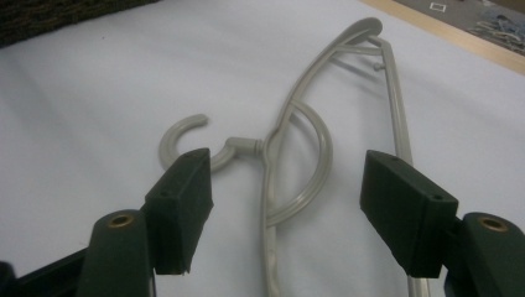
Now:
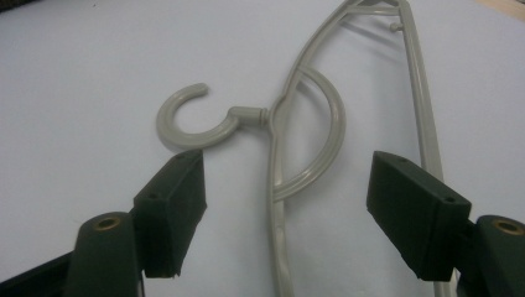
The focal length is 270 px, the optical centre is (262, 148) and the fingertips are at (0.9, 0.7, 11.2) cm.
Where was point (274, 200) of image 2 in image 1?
[267, 226]
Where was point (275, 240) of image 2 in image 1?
[267, 264]
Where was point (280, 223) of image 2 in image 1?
[272, 247]
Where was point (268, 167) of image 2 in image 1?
[261, 194]
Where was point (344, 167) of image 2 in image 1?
[332, 195]
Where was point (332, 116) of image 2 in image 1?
[320, 146]
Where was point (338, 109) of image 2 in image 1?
[326, 139]
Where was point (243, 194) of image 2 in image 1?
[238, 220]
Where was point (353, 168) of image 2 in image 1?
[340, 193]
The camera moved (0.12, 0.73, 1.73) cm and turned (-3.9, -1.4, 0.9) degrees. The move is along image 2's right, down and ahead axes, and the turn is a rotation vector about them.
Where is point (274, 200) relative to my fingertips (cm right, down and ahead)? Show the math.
In image 1: (267, 226)
Lens distortion: small
With the camera's turn undone = (267, 226) rotated by (3.9, 1.4, -0.9) degrees = (275, 206)
Shift in y = 206 - 200 = 6 px, too small to triangulate
Estimated depth: about 15.8 cm
Right of the camera = (x - centre x) * depth / focal length = (274 - 262) * 15.8 / 270 = 0.7 cm
Down from the camera = (y - centre y) * depth / focal length = (200 - 148) * 15.8 / 270 = 3.0 cm
From the fingertips = (right, down, depth) - fingertips = (0.7, 3.0, 15.8) - (0.9, 0.7, 11.2) = (-0.2, 2.3, 4.6) cm
Is that point where the fingertips would close? no
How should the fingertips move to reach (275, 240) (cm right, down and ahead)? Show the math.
In image 1: (267, 264)
Lens distortion: small
With the camera's turn undone = (267, 264) rotated by (3.9, 1.4, -0.9) degrees = (275, 243)
Shift in y = 243 - 240 = 3 px, too small to triangulate
Estimated depth: about 15.4 cm
Right of the camera = (x - centre x) * depth / focal length = (275 - 262) * 15.4 / 270 = 0.7 cm
Down from the camera = (y - centre y) * depth / focal length = (240 - 148) * 15.4 / 270 = 5.2 cm
From the fingertips = (right, down, depth) - fingertips = (0.7, 5.2, 15.4) - (0.9, 0.7, 11.2) = (-0.2, 4.5, 4.2) cm
Is that point where the fingertips would close? no
